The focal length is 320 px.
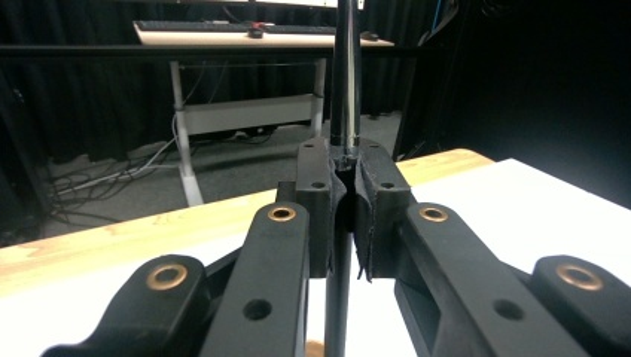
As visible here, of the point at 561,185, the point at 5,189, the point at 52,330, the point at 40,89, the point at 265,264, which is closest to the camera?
the point at 265,264

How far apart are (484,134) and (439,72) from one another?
331mm

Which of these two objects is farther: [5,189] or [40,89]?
[40,89]

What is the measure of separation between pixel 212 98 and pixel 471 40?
1.272 meters

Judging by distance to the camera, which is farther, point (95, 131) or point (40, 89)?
point (95, 131)

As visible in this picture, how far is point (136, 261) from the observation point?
0.327 meters

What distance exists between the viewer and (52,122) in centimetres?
146.8

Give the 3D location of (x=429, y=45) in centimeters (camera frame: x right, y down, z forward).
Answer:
(46.8, -54.9, 132.4)

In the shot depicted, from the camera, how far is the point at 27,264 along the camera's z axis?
1.044 ft

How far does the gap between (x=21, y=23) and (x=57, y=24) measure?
0.117 meters

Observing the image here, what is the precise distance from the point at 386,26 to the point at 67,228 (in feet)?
7.361

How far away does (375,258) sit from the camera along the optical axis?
0.283 feet

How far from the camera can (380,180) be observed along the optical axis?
0.286ft

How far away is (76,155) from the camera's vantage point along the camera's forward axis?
5.360 feet

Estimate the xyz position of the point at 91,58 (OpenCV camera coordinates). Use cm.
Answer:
(-56.4, -30.2, 80.6)

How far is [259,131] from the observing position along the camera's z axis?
217.3 cm

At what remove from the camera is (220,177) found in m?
1.687
